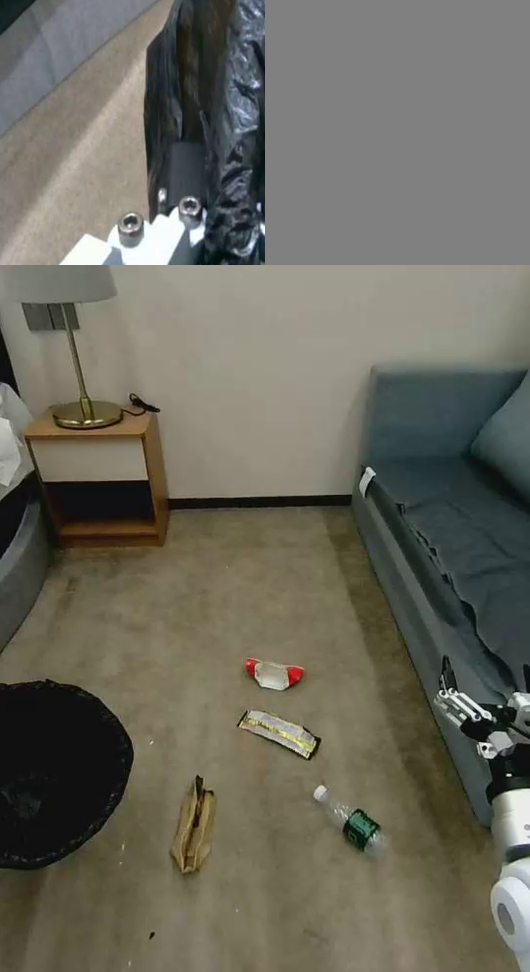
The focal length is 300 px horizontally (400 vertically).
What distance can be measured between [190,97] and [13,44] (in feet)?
1.488

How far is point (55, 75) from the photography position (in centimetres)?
60.7

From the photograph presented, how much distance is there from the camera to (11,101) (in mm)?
564

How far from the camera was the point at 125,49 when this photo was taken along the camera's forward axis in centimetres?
65.5

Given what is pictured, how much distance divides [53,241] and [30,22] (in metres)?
0.266

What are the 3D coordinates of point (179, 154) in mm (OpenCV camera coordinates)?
(18, 6, 109)

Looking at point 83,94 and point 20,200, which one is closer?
point 20,200

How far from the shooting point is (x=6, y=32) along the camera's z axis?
1.621 feet

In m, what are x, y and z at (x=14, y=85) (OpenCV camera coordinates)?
(-0.198, -0.060, 0.551)

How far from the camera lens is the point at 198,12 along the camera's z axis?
11.9 cm

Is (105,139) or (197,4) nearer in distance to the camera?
(197,4)

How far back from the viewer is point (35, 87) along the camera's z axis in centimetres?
58.6

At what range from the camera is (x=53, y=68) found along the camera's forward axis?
1.951 feet

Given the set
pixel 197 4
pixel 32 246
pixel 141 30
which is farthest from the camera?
pixel 141 30

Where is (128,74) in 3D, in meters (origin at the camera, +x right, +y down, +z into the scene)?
(-0.005, -0.089, 0.623)

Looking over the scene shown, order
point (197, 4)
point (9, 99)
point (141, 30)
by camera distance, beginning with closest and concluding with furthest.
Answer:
point (197, 4) < point (9, 99) < point (141, 30)

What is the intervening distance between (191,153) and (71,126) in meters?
0.494

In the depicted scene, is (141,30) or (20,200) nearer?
(20,200)

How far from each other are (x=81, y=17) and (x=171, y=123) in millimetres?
492

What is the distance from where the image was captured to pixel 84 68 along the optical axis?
2.108 feet

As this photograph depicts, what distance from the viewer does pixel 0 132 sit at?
57.9 centimetres

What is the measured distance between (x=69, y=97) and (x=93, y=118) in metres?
0.065

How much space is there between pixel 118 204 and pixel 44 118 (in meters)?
0.203
